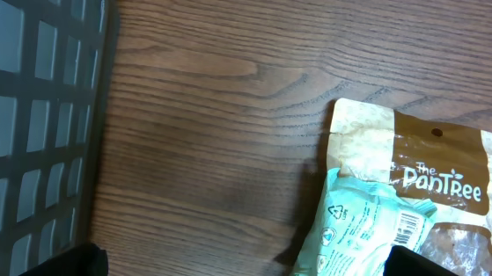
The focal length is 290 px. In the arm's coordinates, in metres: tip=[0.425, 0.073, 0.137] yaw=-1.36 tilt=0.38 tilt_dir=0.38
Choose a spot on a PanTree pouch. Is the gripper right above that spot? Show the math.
PanTree pouch: pixel (446, 163)
Spot straight below the gripper: (250, 185)
Error right in the picture ≈ 0.136 m
Error up in the picture ≈ 0.023 m
Picture right, in the arm's axes = (cos(yaw), sin(yaw)) = (cos(-1.36), sin(-1.36)) = (0.209, -0.978)
Picture up, in the arm's axes = (-sin(yaw), cos(yaw)) = (0.978, 0.209)
Move = error right × picture right + error up × picture up = 0.136 × (0.209, -0.978) + 0.023 × (0.978, 0.209) = (0.051, -0.128) m
New position = tip + move = (0.425, 0.073) + (0.051, -0.128) = (0.476, -0.055) m
Length of the move = √(0.051² + (-0.128)²) = 0.138 m
Lined up (within 0.02 m)? 0.138 ≥ 0.02, so no
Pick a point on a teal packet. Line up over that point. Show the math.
Teal packet: pixel (366, 221)
Spot straight below the gripper: (250, 185)
Error right in the picture ≈ 0.075 m
Error up in the picture ≈ -0.012 m
Picture right, in the arm's axes = (cos(yaw), sin(yaw)) = (cos(-1.36), sin(-1.36)) = (0.209, -0.978)
Picture up, in the arm's axes = (-sin(yaw), cos(yaw)) = (0.978, 0.209)
Move = error right × picture right + error up × picture up = 0.075 × (0.209, -0.978) + (-0.012) × (0.978, 0.209) = (0.004, -0.076) m
New position = tip + move = (0.425, 0.073) + (0.004, -0.076) = (0.429, -0.003) m
Length of the move = √(0.004² + (-0.076)²) = 0.076 m
Lined up already (within 0.02 m)? 0.076 ≥ 0.02, so no
